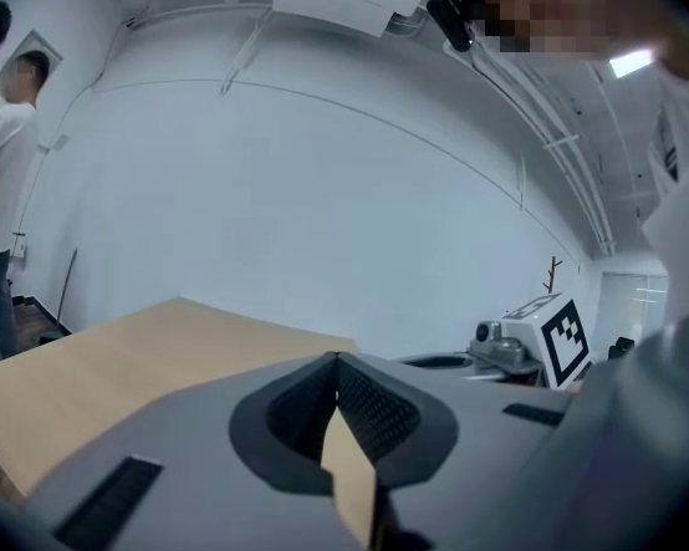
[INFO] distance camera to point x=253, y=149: 80 cm.
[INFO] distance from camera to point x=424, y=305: 112 cm.
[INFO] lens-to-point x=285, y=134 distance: 83 cm.
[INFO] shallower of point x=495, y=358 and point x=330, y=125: Point x=495, y=358.
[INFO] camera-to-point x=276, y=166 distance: 84 cm.
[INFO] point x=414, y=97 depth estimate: 97 cm.
